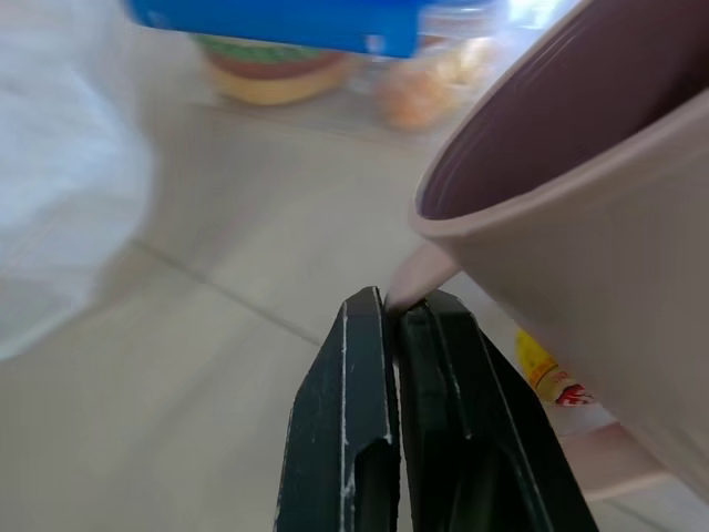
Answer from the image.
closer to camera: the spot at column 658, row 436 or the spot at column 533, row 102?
The spot at column 658, row 436
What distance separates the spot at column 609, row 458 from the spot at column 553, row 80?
7.8 centimetres
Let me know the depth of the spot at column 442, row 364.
6.4 centimetres
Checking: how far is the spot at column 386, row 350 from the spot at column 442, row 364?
0.9 centimetres
